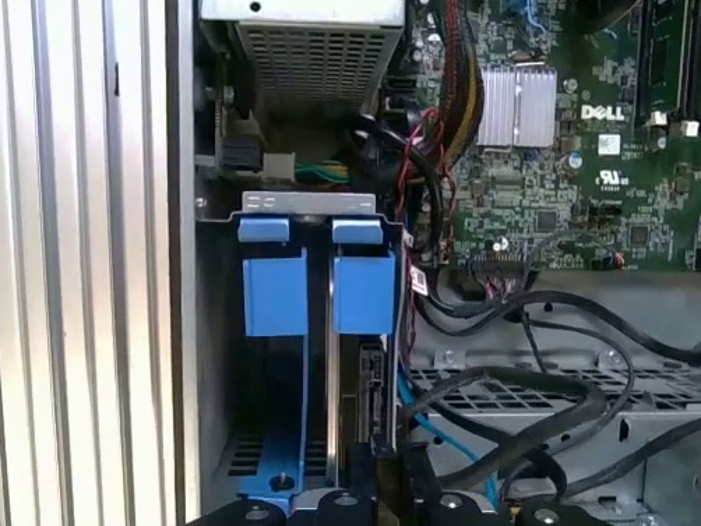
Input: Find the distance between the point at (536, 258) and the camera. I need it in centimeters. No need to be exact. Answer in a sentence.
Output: In camera coordinates, the point at (536, 258) has a depth of 33 centimeters.
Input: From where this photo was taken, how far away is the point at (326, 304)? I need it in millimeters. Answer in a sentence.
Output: Along the camera's viewing axis, the point at (326, 304) is 198 millimeters out.
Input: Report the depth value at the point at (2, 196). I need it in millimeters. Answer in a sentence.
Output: The depth of the point at (2, 196) is 324 millimeters.
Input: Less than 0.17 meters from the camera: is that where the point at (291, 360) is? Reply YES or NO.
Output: NO
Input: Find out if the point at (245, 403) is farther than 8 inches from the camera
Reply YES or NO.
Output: YES
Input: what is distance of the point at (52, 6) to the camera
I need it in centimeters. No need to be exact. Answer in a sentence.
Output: In this image, the depth of the point at (52, 6) is roughly 32 centimeters.
